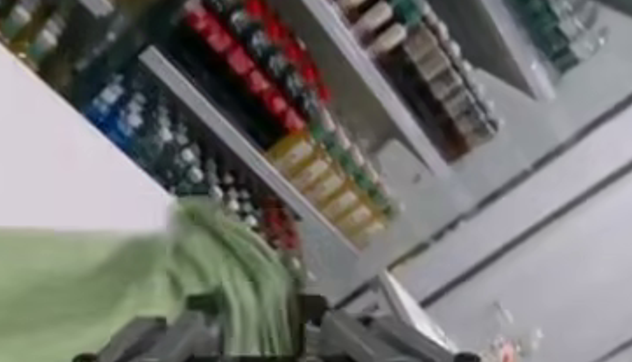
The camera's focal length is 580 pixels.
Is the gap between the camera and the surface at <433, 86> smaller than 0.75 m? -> nope
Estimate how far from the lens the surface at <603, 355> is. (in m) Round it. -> 3.6 m, roughly.
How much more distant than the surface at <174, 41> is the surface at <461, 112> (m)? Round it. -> The surface at <461, 112> sits 0.4 m further back.
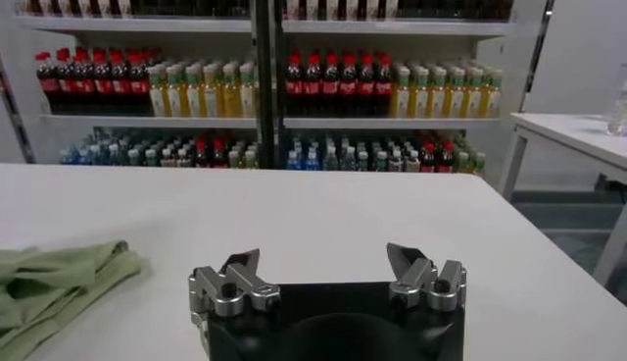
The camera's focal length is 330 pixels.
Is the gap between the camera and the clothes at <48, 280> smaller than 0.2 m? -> nope
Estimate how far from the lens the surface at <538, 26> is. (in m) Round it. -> 1.1 m, roughly.
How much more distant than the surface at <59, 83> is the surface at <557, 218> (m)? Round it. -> The surface at <557, 218> sits 0.7 m further back.
